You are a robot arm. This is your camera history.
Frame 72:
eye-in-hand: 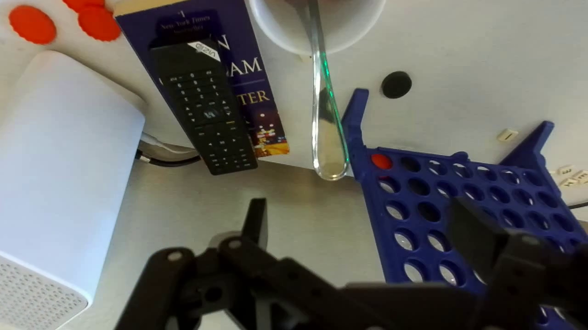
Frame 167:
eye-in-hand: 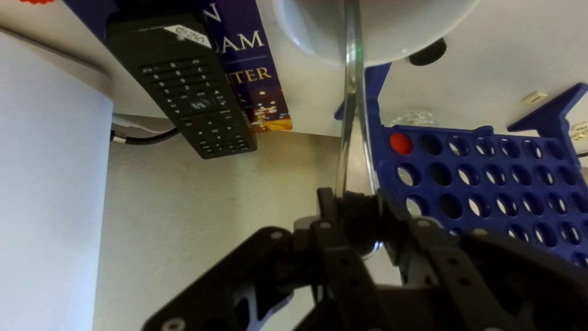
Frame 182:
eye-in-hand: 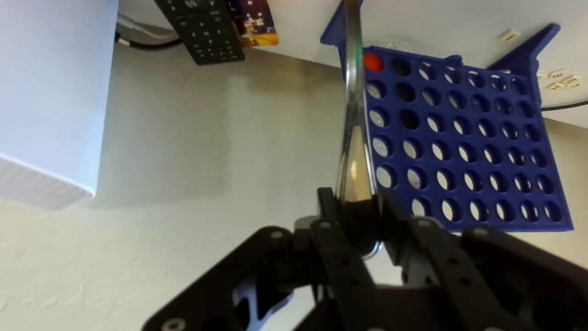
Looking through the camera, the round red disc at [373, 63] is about 0.357 metres away.
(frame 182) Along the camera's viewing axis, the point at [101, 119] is 0.266 metres out.
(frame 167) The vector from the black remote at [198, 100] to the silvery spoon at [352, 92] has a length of 0.125 metres.
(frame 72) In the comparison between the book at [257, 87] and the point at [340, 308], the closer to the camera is the point at [340, 308].
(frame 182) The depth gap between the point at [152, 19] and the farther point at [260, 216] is 0.065 metres.
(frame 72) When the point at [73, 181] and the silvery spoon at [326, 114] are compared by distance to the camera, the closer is the silvery spoon at [326, 114].
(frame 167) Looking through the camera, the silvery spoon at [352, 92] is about 0.153 metres away.
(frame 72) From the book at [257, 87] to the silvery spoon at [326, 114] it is 0.133 metres.
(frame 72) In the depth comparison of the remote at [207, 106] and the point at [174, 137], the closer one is the remote at [207, 106].
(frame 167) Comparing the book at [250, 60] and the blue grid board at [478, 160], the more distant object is the blue grid board.
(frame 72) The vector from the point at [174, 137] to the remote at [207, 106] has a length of 0.114 metres.
